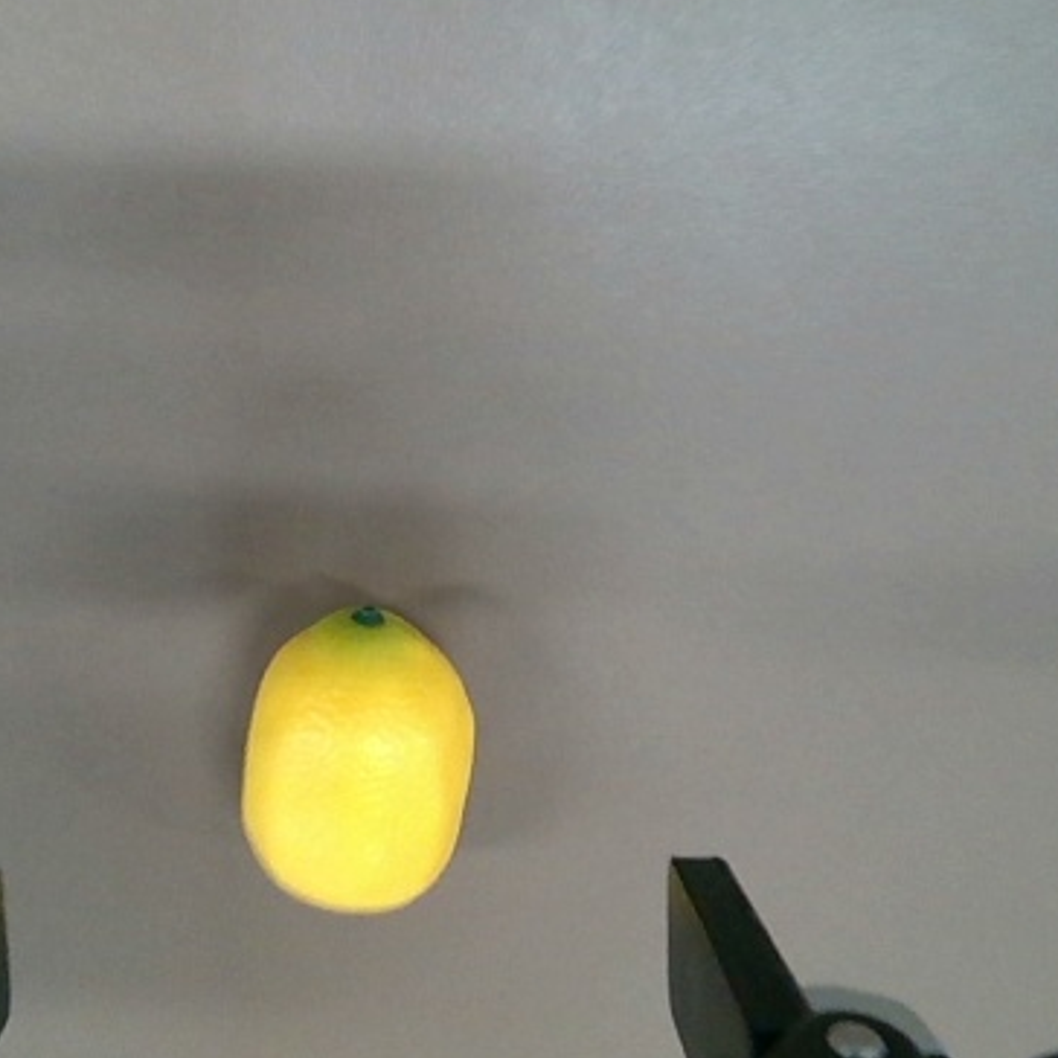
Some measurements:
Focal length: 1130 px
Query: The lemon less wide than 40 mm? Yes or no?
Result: No.
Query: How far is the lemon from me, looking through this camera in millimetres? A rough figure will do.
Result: 273 mm.
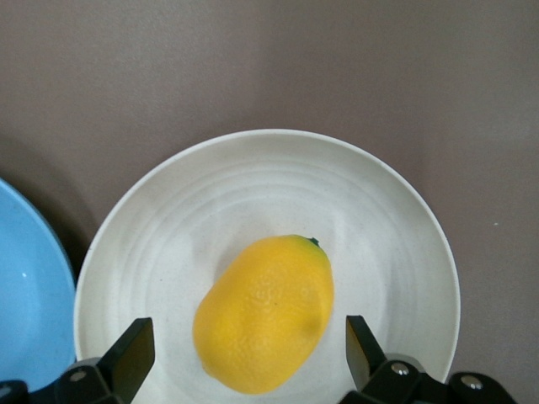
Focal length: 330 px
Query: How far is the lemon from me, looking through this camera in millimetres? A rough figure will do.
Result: 153 mm.
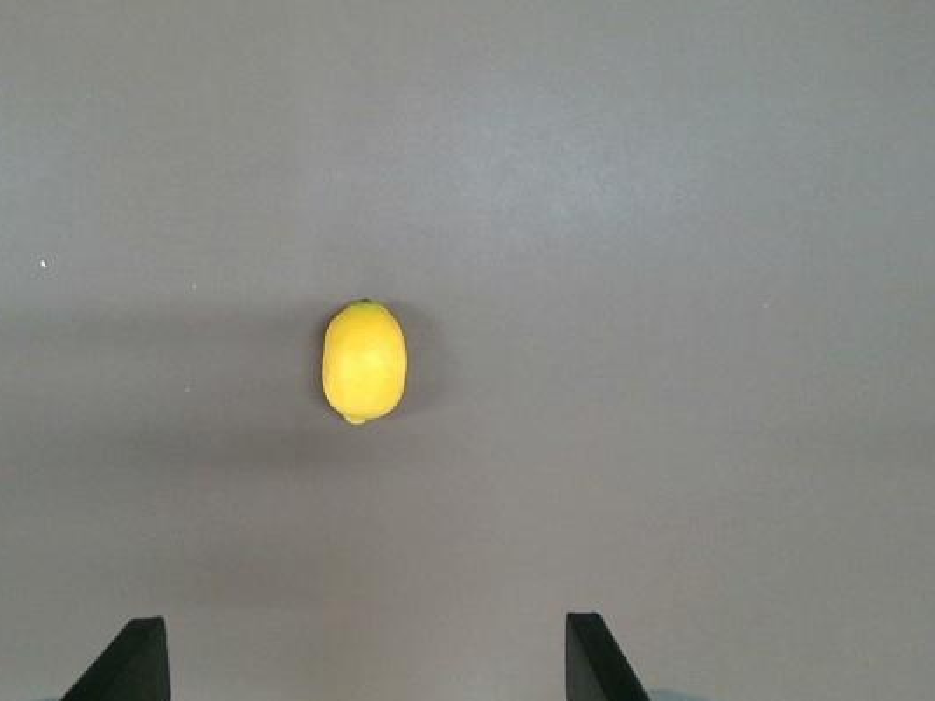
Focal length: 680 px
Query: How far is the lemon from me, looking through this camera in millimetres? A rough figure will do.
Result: 468 mm.
